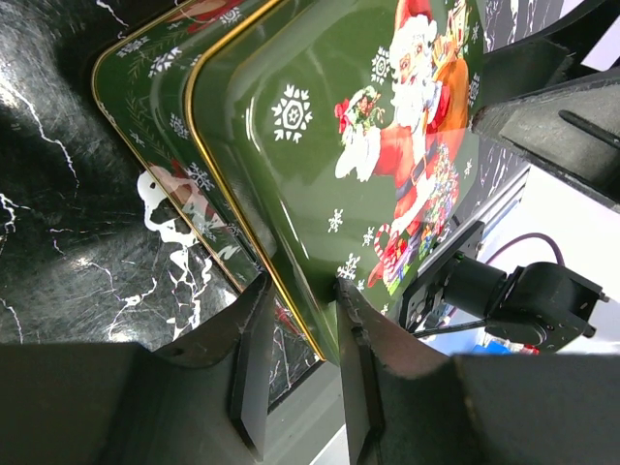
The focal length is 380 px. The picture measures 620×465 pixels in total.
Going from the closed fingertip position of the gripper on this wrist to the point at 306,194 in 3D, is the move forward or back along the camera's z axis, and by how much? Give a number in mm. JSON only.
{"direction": "back", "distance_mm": 32}

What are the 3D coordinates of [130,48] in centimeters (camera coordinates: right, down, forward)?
(-5.5, -5.7, 11.3)

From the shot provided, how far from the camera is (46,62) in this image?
0.115m

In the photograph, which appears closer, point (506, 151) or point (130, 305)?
point (130, 305)

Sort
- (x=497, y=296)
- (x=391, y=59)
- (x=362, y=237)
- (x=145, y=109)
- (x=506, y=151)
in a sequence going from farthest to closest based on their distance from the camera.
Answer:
1. (x=506, y=151)
2. (x=497, y=296)
3. (x=362, y=237)
4. (x=391, y=59)
5. (x=145, y=109)

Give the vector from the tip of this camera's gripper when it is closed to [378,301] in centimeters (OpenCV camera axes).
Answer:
(3.5, 1.3, 3.6)

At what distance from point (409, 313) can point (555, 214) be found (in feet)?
1.393

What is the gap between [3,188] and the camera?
11.8 centimetres

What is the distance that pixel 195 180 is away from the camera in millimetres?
120

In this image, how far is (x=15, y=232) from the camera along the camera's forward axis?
0.407 ft

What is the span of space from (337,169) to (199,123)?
4.9 cm

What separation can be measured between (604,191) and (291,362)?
0.720 feet

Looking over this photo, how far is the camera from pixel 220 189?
112 millimetres

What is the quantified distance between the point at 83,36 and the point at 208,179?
64 mm

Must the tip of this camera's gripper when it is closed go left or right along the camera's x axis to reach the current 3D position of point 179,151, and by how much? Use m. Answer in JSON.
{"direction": "left", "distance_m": 0.037}

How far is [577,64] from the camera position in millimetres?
226

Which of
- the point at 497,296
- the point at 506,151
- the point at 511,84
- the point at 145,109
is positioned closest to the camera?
the point at 145,109

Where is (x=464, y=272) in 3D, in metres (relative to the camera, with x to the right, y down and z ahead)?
(0.178, 0.043, 0.437)

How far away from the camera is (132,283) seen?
0.162 m

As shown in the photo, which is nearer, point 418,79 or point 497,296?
point 418,79

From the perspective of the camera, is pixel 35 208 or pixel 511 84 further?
pixel 511 84

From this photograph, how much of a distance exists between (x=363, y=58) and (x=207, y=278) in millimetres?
128

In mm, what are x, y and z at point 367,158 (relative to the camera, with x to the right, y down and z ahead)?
(21, -28, 138)

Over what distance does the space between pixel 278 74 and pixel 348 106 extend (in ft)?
0.105

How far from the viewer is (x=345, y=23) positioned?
110mm

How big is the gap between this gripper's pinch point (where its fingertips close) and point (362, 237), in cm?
3.0

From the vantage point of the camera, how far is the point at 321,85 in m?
0.109
